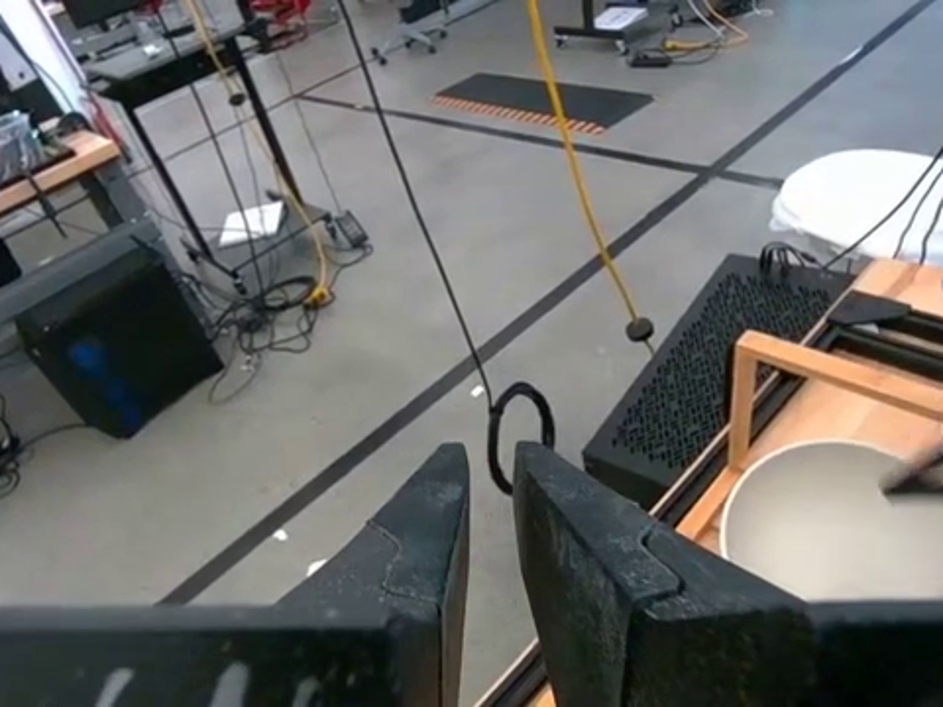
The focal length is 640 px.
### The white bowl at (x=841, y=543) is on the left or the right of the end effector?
right

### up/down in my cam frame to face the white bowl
Head down to aim at the white bowl.

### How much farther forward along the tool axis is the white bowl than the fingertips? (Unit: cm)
About 27.6 cm, forward only.

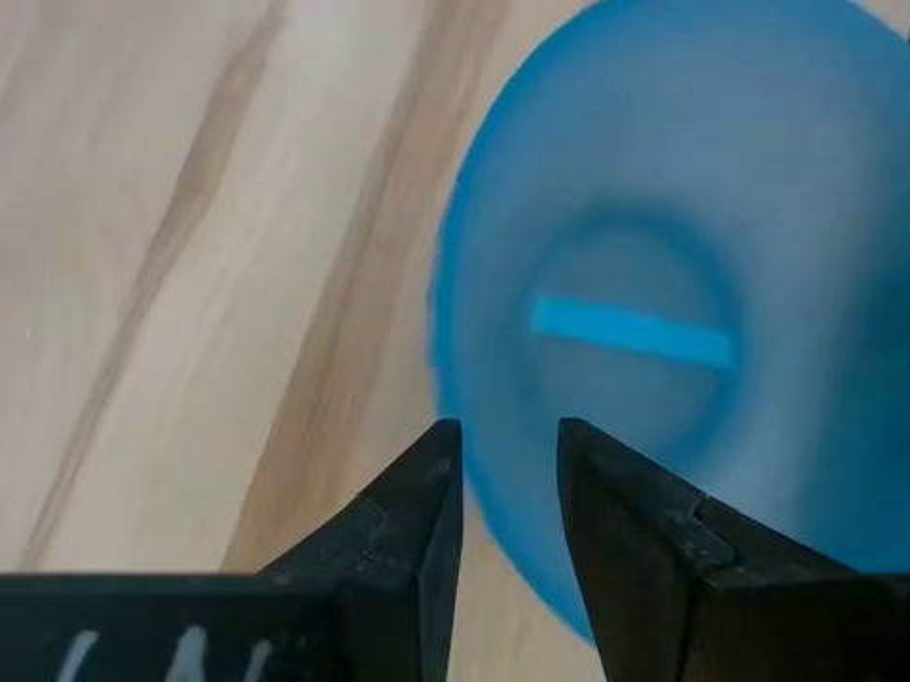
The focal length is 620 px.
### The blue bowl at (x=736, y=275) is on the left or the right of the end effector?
right

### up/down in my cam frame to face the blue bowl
Head up to aim at the blue bowl.

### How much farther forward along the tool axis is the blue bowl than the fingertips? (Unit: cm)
About 9.3 cm, forward only.

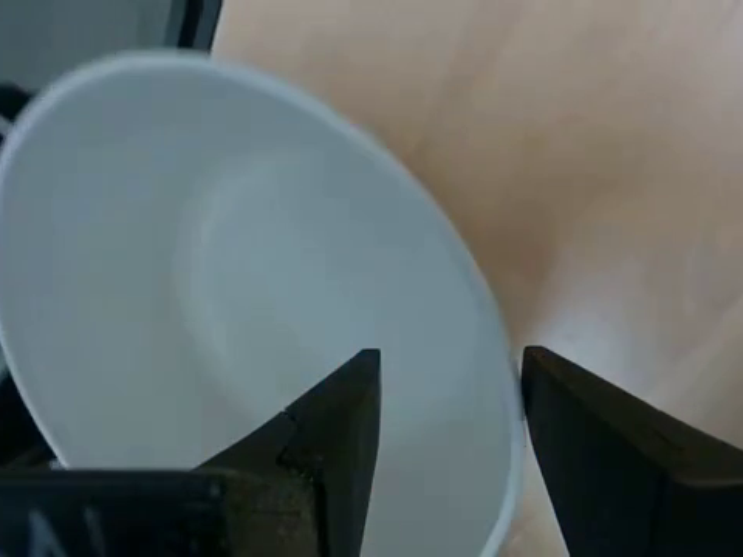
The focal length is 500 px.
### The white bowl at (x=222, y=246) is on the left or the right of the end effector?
left

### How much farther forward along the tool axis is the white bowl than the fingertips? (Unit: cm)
About 10.1 cm, forward only.

